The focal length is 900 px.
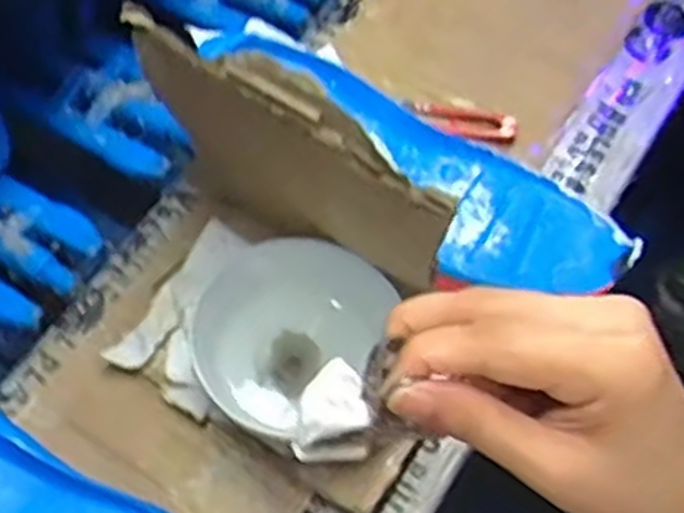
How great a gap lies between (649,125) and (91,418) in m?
0.42

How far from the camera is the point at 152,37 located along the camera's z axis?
0.41 m

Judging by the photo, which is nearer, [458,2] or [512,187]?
[512,187]

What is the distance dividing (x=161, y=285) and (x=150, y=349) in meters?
0.05

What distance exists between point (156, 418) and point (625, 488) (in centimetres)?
26.4

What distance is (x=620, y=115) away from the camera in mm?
650

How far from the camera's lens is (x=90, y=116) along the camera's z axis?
2.119 feet

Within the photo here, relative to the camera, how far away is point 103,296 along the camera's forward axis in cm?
51.9

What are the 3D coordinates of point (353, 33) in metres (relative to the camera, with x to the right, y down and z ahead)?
(0.006, -0.155, 0.655)

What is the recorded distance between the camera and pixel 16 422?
1.551ft

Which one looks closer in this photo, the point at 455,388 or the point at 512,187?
the point at 455,388

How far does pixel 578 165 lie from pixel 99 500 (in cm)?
38.2

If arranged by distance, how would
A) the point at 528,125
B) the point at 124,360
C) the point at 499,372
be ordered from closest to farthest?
the point at 499,372 → the point at 124,360 → the point at 528,125

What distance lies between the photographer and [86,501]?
410 millimetres

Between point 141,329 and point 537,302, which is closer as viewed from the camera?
point 537,302

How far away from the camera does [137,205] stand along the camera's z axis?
79.4 cm

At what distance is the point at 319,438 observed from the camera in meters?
0.32

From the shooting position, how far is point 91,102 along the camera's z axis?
2.125ft

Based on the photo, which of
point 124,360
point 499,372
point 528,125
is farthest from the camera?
point 528,125

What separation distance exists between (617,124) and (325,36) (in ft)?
0.68

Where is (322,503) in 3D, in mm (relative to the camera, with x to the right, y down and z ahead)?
(-10, 133, 475)

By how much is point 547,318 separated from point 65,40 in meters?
0.49

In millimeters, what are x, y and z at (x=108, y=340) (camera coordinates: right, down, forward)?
(-134, 48, 503)
